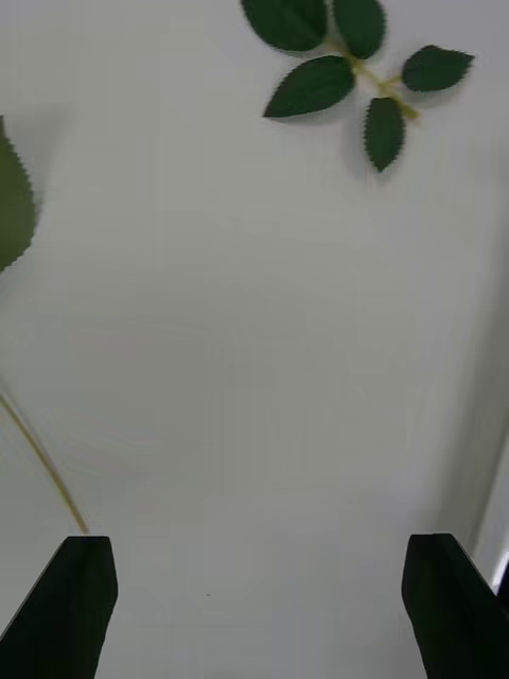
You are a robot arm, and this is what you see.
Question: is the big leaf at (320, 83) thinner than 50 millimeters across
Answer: Yes.

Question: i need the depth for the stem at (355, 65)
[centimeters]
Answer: 25.6 centimeters.

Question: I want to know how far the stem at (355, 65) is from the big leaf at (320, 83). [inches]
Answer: 1.0 inches.

